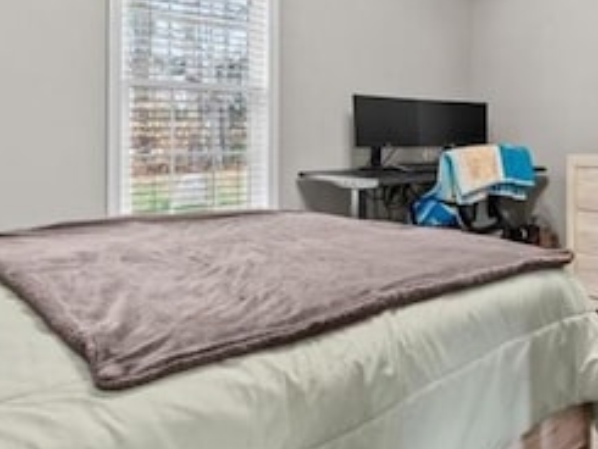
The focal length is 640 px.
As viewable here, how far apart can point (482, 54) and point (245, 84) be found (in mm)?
1977

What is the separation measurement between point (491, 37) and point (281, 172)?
2006 mm

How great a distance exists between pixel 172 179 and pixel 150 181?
0.37 feet

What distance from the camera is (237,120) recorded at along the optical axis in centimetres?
389

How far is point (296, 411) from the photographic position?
1.14 metres

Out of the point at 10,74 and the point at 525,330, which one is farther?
the point at 10,74

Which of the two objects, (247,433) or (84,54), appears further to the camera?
(84,54)

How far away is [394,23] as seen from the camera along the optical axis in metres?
4.36

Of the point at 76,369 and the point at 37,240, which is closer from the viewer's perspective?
the point at 76,369

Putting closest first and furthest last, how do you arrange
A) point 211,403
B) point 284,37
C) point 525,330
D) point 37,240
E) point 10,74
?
1. point 211,403
2. point 525,330
3. point 37,240
4. point 10,74
5. point 284,37

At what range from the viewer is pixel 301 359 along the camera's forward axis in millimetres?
1203

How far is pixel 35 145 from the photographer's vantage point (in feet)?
10.9

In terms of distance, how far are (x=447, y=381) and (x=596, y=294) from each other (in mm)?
2617

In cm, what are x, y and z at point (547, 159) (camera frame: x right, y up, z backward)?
(180, 45, -436)

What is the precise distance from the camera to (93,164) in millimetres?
3483

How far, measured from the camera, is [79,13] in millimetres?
3345

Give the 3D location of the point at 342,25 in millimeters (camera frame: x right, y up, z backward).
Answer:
(298, 1300, -4142)

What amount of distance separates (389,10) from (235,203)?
169 cm

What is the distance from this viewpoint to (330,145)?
420cm

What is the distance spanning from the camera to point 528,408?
1520mm

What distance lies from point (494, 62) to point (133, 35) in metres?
2.57

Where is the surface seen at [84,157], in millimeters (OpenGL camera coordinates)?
(-958, 348, -3459)

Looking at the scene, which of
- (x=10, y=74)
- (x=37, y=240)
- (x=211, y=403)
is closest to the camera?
(x=211, y=403)
